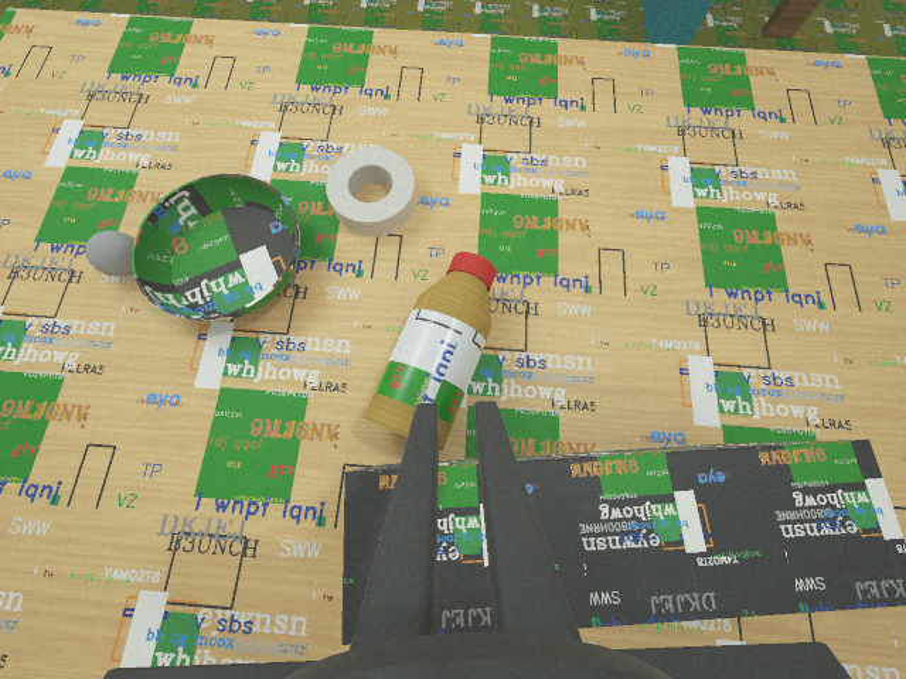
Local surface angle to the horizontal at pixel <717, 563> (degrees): 0
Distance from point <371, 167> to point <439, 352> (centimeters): 16.0
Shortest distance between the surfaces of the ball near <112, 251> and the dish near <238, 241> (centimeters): 0.8
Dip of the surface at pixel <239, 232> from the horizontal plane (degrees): 0
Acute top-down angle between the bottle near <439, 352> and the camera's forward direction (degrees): 22
